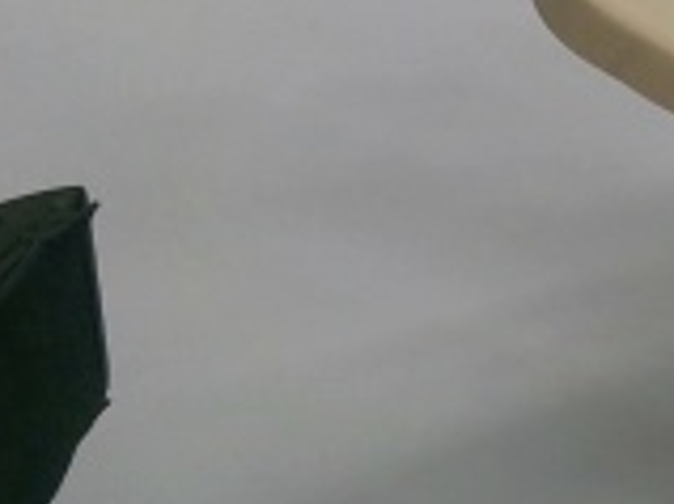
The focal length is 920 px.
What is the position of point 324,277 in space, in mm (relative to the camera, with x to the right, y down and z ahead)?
(-3, 7, 272)

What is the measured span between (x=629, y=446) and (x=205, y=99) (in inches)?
7.18

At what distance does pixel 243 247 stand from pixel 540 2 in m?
0.136

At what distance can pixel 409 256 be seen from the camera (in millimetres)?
286

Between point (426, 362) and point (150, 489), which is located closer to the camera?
point (150, 489)

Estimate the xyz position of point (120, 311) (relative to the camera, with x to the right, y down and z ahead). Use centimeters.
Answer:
(-5.5, 1.5, 24.7)

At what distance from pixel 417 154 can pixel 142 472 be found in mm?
158

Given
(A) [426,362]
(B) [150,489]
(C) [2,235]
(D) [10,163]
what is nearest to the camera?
(C) [2,235]

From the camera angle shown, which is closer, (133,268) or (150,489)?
(150,489)

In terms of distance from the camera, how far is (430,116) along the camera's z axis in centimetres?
34.9

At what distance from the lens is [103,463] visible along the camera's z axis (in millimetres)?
214

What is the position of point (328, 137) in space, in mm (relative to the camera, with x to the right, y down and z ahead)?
(-2, -41, 325)

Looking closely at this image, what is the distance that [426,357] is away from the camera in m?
0.256

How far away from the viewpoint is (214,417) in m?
0.228

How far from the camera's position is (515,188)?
0.324m

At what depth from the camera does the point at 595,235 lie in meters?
0.314

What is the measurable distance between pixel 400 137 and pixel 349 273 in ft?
0.257

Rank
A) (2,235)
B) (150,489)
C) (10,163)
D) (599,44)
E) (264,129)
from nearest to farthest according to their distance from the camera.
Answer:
(2,235) → (599,44) → (150,489) → (10,163) → (264,129)

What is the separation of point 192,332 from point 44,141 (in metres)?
0.088

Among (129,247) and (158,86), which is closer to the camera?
(129,247)

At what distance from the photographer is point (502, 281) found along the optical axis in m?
0.287

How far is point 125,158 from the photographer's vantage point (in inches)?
11.58
